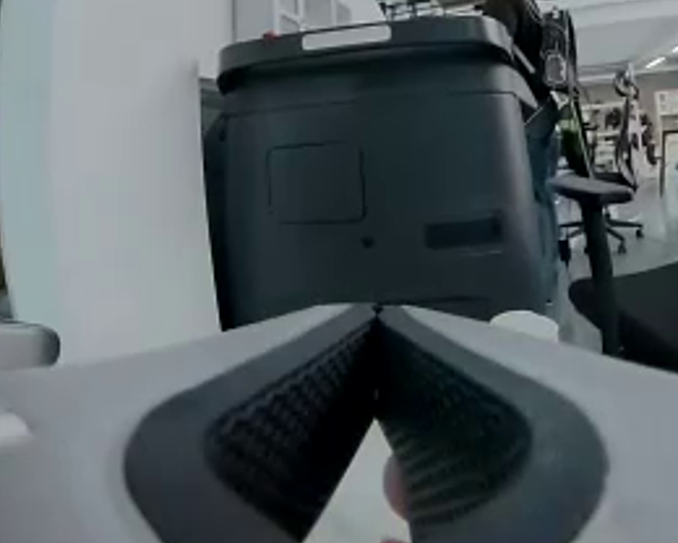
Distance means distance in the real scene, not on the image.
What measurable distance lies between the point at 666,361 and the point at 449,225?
17.58 inches

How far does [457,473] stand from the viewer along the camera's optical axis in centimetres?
9.1

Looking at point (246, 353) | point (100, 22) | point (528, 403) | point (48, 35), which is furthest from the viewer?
point (100, 22)

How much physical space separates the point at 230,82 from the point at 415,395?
2.014ft

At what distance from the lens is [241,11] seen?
5.530 ft

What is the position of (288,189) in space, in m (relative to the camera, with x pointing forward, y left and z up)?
(0.611, 0.080, 0.124)

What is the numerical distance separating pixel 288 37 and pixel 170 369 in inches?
20.60

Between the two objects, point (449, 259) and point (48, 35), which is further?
point (449, 259)

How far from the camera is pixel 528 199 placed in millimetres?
580

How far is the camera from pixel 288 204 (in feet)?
2.030

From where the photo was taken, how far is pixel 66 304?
0.445 metres

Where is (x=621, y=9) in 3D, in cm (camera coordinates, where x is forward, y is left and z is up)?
(320.0, -335.4, 280.1)

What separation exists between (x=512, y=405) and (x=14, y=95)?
0.545 m

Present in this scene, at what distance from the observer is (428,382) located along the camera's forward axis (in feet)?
0.316

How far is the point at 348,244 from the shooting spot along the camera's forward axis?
2.000ft

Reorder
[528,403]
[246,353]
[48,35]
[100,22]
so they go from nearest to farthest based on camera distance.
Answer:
1. [528,403]
2. [246,353]
3. [48,35]
4. [100,22]

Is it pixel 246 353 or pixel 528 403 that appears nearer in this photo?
pixel 528 403

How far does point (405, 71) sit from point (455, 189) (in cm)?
19.0

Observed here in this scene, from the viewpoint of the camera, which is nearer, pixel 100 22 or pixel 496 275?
pixel 100 22

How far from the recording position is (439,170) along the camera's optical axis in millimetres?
551

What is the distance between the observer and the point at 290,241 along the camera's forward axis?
25.03 inches

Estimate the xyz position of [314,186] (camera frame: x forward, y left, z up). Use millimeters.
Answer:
(597, 39, 126)
